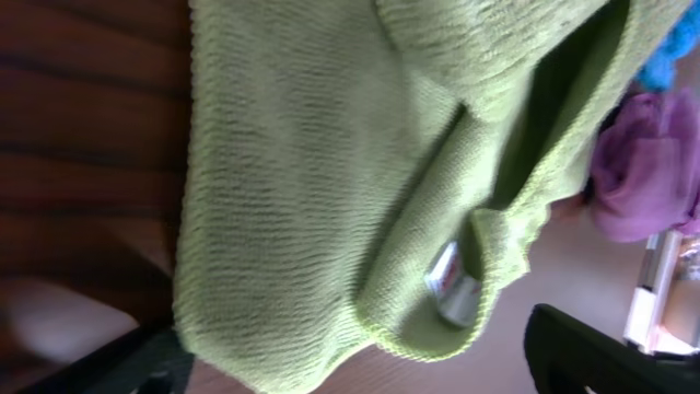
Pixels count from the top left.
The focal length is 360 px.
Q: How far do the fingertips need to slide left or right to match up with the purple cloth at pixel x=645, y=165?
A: 18.1cm to the right.
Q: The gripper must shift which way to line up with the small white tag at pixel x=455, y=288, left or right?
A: Right.
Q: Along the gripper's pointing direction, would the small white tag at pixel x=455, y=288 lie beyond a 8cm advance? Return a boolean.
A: False
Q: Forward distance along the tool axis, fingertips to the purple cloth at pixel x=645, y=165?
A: Approximately 13.3cm.
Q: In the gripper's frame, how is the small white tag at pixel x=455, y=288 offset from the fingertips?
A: 4.4cm to the right, 2.7cm down, 4.6cm forward.
